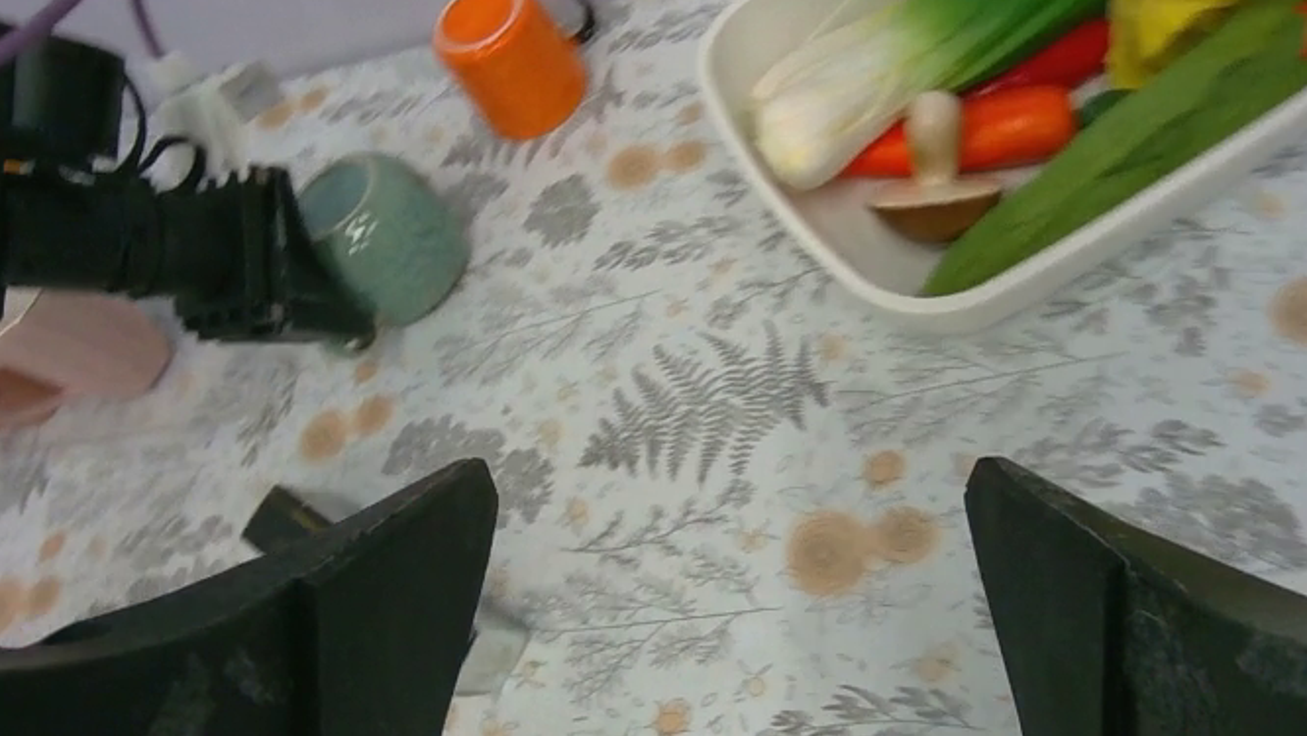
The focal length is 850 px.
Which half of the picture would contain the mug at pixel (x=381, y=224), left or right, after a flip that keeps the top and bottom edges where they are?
right
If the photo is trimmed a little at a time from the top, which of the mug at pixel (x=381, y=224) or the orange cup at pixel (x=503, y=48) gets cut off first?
the orange cup
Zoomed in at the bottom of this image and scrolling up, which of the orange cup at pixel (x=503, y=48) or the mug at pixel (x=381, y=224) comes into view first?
the mug
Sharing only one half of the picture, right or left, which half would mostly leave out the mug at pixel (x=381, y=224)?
right
